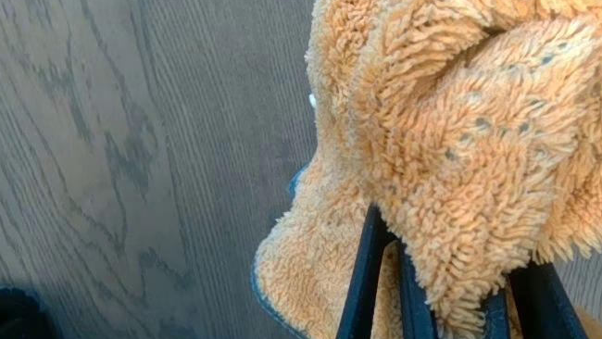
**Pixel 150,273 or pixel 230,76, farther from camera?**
Pixel 150,273, it's more distant.

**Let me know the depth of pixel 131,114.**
0.448 m, roughly.

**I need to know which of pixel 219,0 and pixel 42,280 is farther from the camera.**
Farther: pixel 42,280

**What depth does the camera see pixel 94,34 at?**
Maybe 0.431 m.

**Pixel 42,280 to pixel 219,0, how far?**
About 0.278 m apart.

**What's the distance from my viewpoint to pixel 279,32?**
Its depth is about 0.409 m.

